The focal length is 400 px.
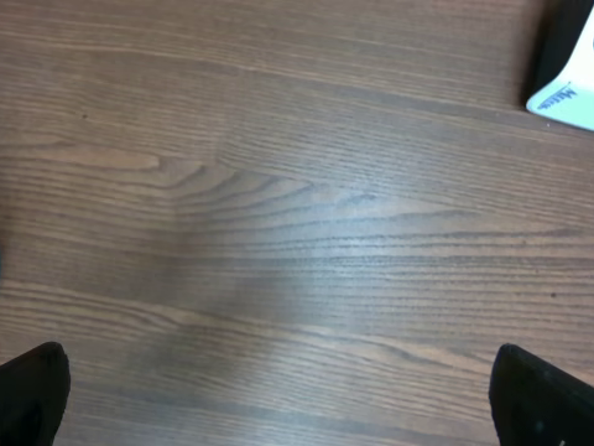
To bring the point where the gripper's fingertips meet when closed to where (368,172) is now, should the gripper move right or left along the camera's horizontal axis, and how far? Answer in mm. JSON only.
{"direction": "right", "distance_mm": 68}

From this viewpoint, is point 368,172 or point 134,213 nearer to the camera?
point 134,213

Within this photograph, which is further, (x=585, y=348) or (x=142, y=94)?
(x=585, y=348)

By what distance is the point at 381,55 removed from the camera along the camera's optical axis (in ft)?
1.195

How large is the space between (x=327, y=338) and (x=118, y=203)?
21.1 centimetres

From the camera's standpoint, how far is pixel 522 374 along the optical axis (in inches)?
3.19

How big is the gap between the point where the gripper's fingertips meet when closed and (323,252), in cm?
25.4

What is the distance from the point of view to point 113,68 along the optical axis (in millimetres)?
340

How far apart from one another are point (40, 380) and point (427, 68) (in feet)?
1.231

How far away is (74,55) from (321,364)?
341 mm

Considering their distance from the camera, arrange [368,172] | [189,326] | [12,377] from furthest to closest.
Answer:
[368,172], [189,326], [12,377]

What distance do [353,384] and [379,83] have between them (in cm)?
26.3

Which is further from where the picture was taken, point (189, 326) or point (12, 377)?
point (189, 326)

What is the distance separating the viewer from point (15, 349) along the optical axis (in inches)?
12.46

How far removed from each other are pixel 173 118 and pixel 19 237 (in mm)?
164

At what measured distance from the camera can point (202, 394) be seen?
1.080 ft

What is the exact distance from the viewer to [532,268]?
1.194 ft

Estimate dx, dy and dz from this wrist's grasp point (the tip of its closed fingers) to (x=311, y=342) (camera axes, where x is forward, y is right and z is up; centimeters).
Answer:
(24.6, 1.8, -6.7)

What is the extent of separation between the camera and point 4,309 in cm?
31.8

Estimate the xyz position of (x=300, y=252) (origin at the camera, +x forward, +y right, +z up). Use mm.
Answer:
(345, 2, -25)

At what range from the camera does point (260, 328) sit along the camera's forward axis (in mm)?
337

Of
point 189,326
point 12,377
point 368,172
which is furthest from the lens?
point 368,172

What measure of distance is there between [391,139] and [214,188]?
0.528ft

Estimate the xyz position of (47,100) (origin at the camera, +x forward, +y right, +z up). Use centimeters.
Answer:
(33.3, -21.5, 10.5)

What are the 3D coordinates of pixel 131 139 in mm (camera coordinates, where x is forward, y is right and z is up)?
(338, -142, 72)

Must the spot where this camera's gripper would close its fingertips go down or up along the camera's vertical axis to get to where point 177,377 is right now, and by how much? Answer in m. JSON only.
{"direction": "down", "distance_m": 0.094}

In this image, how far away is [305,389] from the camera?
1.108 ft
